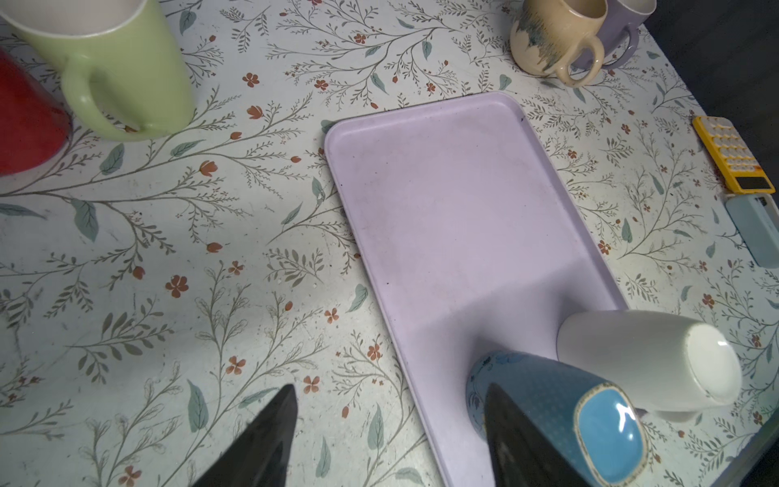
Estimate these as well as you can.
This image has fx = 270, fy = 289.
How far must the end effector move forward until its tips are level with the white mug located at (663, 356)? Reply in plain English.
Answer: Around 0.09 m forward.
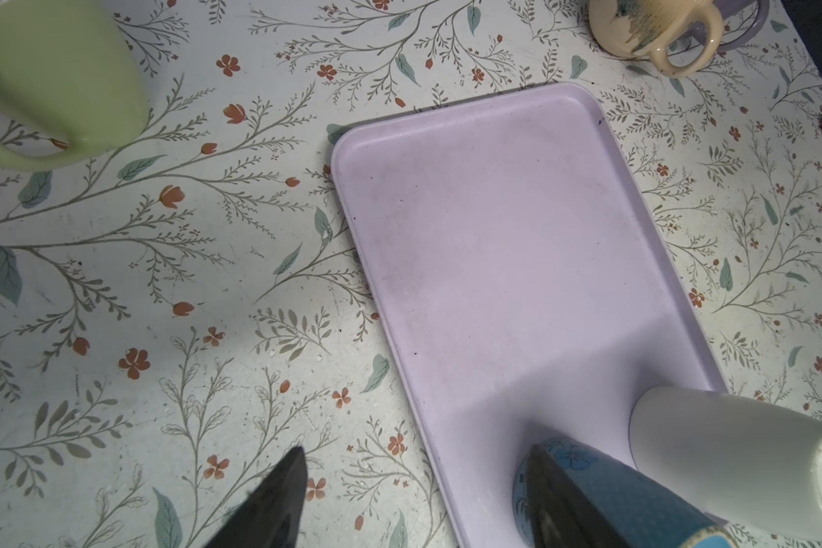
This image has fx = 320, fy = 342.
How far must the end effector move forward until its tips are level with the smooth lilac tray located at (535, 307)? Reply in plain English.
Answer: Around 0.17 m forward.
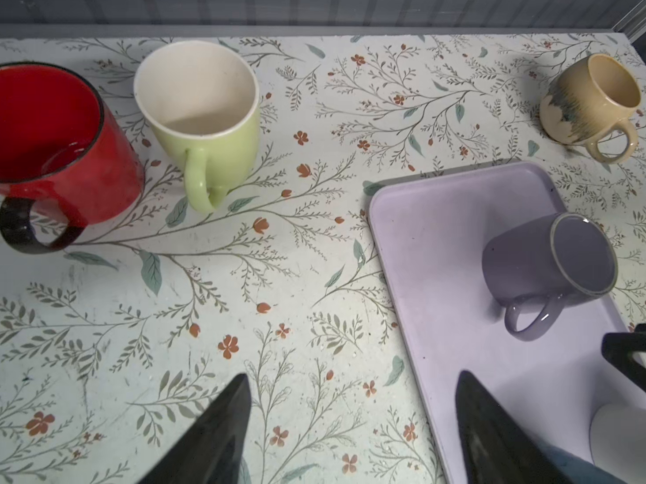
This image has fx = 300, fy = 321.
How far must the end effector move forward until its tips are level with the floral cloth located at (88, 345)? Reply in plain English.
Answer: Around 0.11 m forward.
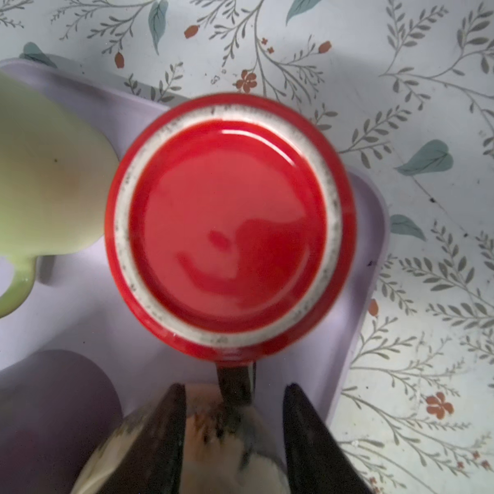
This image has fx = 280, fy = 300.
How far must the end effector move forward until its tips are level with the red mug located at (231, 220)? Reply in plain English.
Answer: Around 0.02 m forward.
